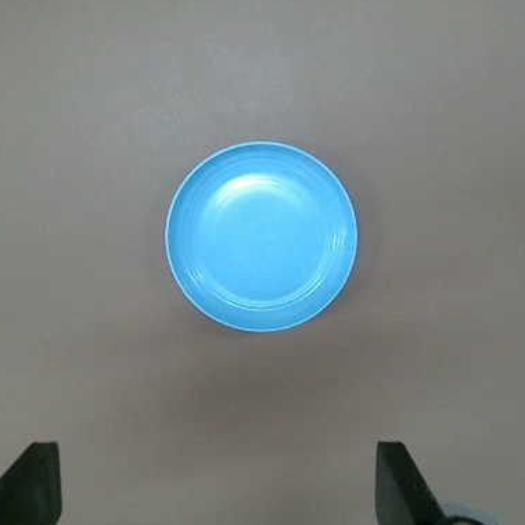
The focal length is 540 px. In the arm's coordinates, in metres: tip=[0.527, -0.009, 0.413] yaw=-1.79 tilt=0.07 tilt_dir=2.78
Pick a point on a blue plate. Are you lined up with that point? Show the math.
Blue plate: pixel (259, 223)
Spot straight below the gripper: (248, 247)
Error right in the image: about 0.012 m
Error up in the image: about 0.025 m
Image right, in the arm's axes = (cos(yaw), sin(yaw)) = (cos(-1.79), sin(-1.79)) = (-0.217, -0.976)
Image up, in the arm's axes = (-sin(yaw), cos(yaw)) = (0.976, -0.217)
Move = error right * image right + error up * image up = 0.012 * (-0.217, -0.976) + 0.025 * (0.976, -0.217) = (0.022, -0.017) m
Target = tip + move = (0.527, -0.009) + (0.022, -0.017) = (0.549, -0.026) m
Distance to move = sqrt(0.022^2 + (-0.017)^2) = 0.028 m
Lined up (within 0.02 m)? 0.028 >= 0.02, so no
